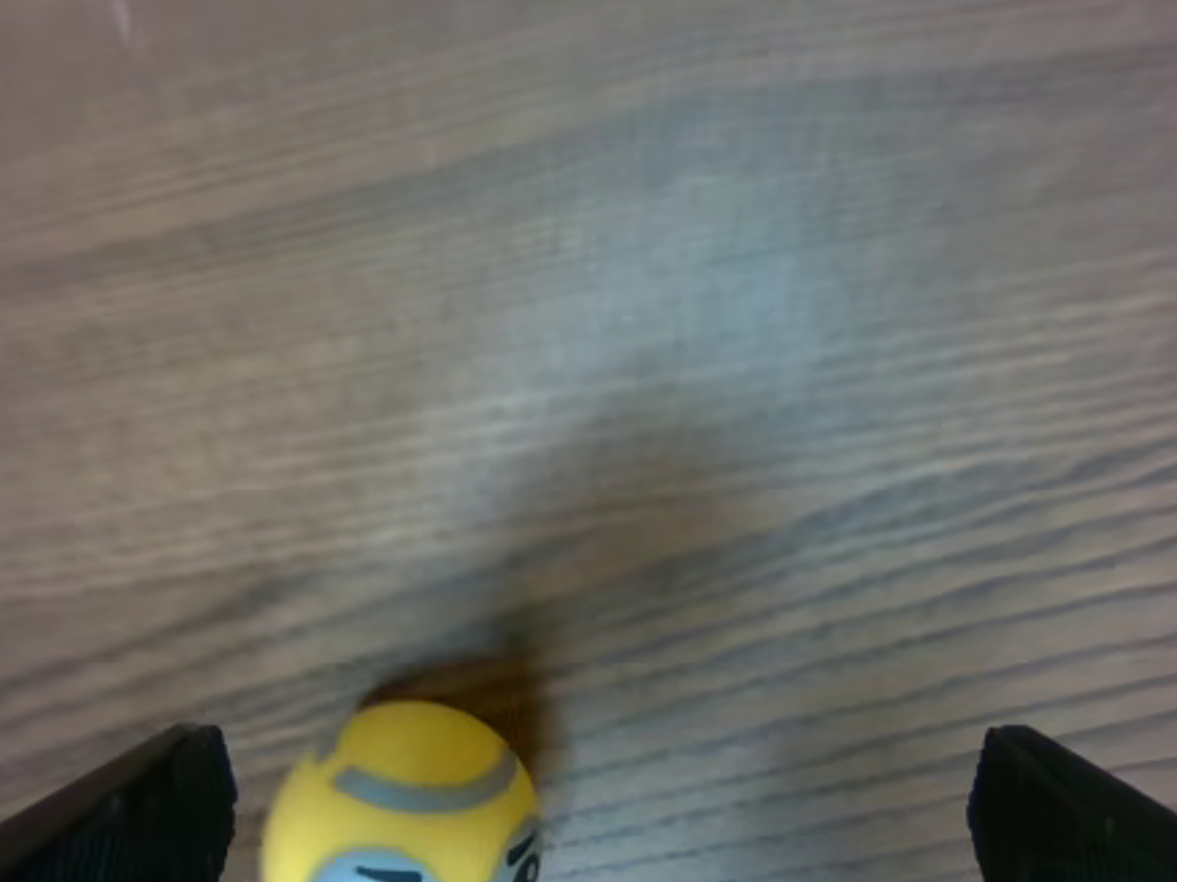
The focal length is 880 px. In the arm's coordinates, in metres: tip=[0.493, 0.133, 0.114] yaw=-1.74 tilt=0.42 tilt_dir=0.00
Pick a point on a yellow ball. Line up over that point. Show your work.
Yellow ball: pixel (399, 859)
Going straight down, the gripper lands at: (626, 592)
Offset right in the image ≈ -0.040 m
Offset up in the image ≈ -0.041 m
Image right, in the arm's axes = (cos(yaw), sin(yaw)) = (cos(-1.74), sin(-1.74)) = (-0.168, -0.986)
Image up, in the arm's axes = (-sin(yaw), cos(yaw)) = (0.986, -0.168)
Move = offset right × image right + offset up × image up = -0.040 × (-0.168, -0.986) + (-0.041) × (0.986, -0.168) = (-0.034, 0.046) m
Target = tip + move = (0.493, 0.133) + (-0.034, 0.046) = (0.459, 0.179) m
Distance to move = √((-0.034)² + 0.046²) = 0.057 m
Lined up before the move (within 0.02 m)? 0.057 ≥ 0.02, so no
